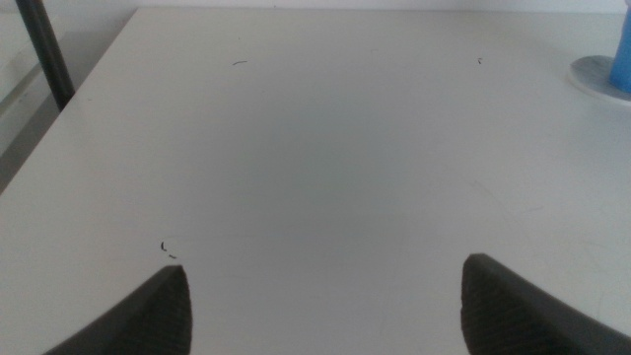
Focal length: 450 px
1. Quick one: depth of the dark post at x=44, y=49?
0.38 metres
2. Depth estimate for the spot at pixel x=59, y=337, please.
0.23 metres
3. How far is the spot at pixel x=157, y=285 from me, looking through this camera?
0.10 metres
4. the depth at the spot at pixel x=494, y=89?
0.43 metres
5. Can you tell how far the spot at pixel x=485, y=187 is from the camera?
0.32 metres
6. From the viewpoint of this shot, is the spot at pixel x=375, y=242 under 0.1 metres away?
No
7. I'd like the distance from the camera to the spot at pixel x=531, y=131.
0.38 metres
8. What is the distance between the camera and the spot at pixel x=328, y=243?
0.28 metres
